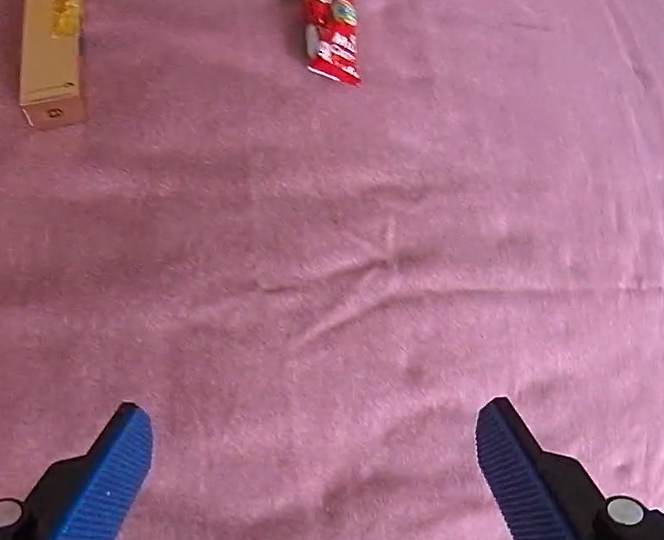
Query: At which pixel can you see a red snack wrapper, and how far away, in centimeters?
Result: (329,22), 32 cm
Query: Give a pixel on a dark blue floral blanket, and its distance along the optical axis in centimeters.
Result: Not in this picture.
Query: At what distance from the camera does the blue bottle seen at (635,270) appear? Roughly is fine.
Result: Not in the image.
Query: Point to a pink bedspread.
Result: (396,261)
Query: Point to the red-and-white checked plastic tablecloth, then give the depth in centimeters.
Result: Not in frame.
